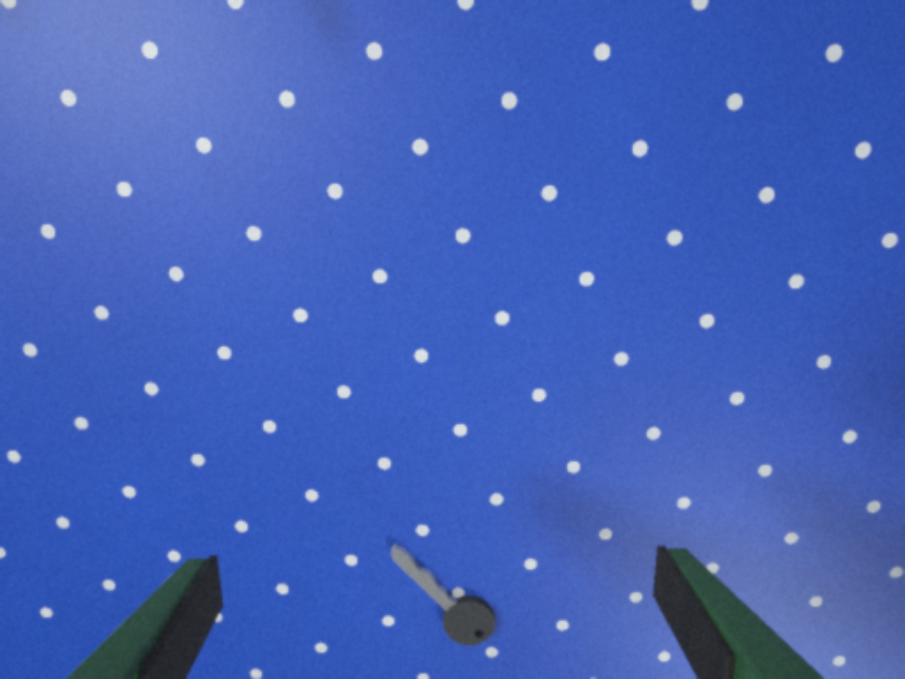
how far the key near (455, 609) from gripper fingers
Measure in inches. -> Approximately 5.3 in
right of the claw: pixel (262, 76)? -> No
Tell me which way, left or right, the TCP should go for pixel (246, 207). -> Left
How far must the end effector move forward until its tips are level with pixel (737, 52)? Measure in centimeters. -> Approximately 9.7 cm
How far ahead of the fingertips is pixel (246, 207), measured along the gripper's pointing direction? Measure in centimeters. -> Approximately 10.6 cm
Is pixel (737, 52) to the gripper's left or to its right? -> Right
